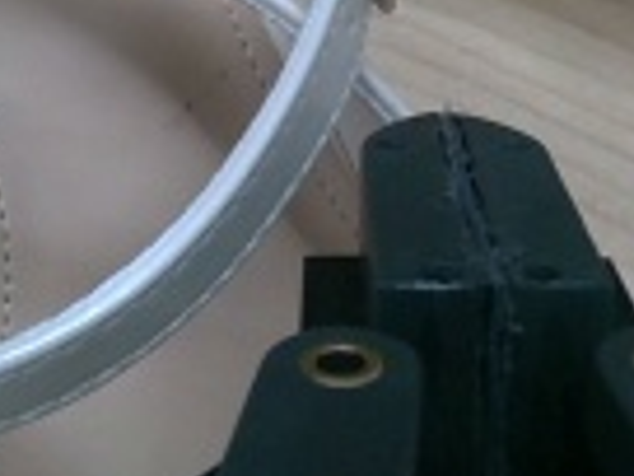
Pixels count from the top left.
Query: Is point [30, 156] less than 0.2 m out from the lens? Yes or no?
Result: yes
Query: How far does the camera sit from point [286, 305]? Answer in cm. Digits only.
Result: 14.1
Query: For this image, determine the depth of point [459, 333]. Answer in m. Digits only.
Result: 0.081
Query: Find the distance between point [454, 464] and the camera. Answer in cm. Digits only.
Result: 8.3
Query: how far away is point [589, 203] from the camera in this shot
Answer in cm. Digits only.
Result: 15.1
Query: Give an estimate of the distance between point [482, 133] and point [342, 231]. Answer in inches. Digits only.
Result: 1.2
